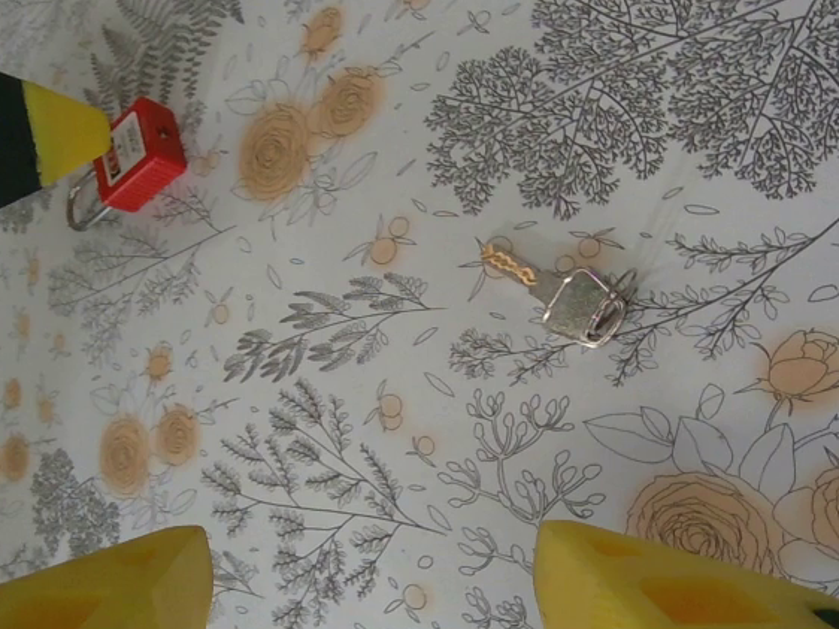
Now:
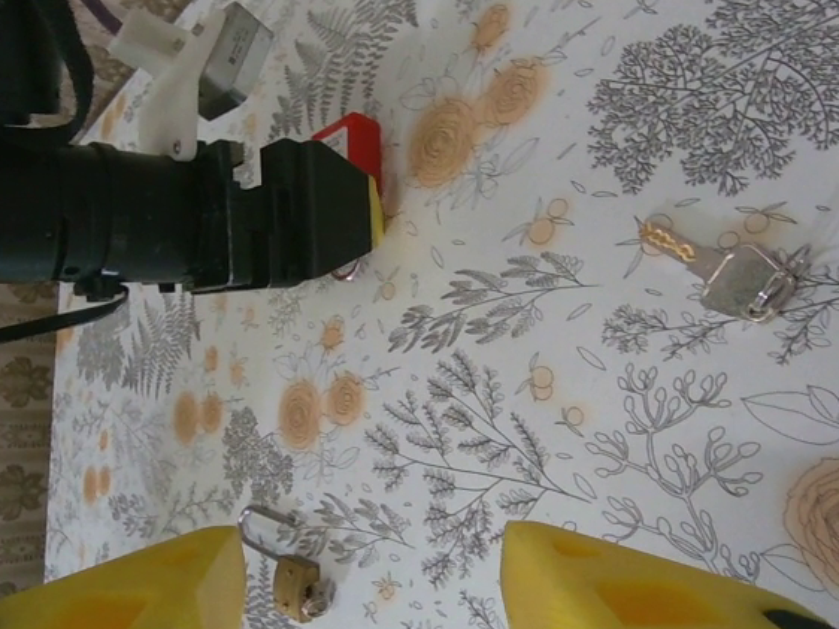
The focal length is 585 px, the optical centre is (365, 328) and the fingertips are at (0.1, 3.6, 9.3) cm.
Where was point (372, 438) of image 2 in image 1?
[210, 478]
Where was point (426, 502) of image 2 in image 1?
[274, 546]
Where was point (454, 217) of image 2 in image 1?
[291, 233]
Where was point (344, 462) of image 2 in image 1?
[179, 507]
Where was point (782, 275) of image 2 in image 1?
[613, 298]
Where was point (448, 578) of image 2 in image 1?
[302, 628]
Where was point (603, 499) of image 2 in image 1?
[458, 530]
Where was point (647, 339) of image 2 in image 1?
[493, 364]
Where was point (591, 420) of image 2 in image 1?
[443, 449]
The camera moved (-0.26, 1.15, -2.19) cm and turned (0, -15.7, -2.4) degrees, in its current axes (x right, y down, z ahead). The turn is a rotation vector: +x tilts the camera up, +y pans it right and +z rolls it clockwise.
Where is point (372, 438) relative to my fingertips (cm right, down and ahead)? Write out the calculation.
Match in image 1: (210, 478)
Lens distortion: small
Corrected for the turn = (210, 478) rotated by (0, 15.7, 2.4) degrees = (368, 470)
Disparity in y = 470 - 438 = 32 px
Pixels from centre = 470 - 328 = 142 px
Depth = (focal length * move down - pixels from centre * move ahead) / disparity = (585 * 1.15 - 142 * (-2.19)) / 32 = (672.75 - (-310.98)) / 32 = 983.73 / 32 = 30.7 cm
Right of the camera = (x - centre x) * depth / focal length = (372 - 365) * 30.7 / 585 = 0.4 cm
Down from the camera = (y - centre y) * depth / focal length = (438 - 328) * 30.7 / 585 = 5.8 cm
Offset = (right, down, depth) - fingertips = (0.4, 5.8, 30.7) - (0.1, 3.6, 9.3) = (0.3, 2.2, 21.4) cm
Would closing now pinch that exact spot? no
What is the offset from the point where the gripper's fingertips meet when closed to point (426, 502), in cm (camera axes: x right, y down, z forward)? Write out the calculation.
Match in image 1: (274, 546)
Lens distortion: small
Corrected for the turn = (274, 546) rotated by (0, 15.7, 2.4) degrees = (426, 544)
Disparity in y = 544 - 502 = 42 px
Pixels from centre = 544 - 328 = 216 px
Depth = (focal length * move down - pixels from centre * move ahead) / disparity = (585 * 1.15 - 216 * (-2.19)) / 42 = (672.75 - (-473.04)) / 42 = 1145.79 / 42 = 27.3 cm
Right of the camera = (x - centre x) * depth / focal length = (426 - 365) * 27.3 / 585 = 2.8 cm
Down from the camera = (y - centre y) * depth / focal length = (502 - 328) * 27.3 / 585 = 8.1 cm
Offset = (right, down, depth) - fingertips = (2.8, 8.1, 27.3) - (0.1, 3.6, 9.3) = (2.7, 4.5, 18.0) cm
Would closing now pinch that exact spot? no
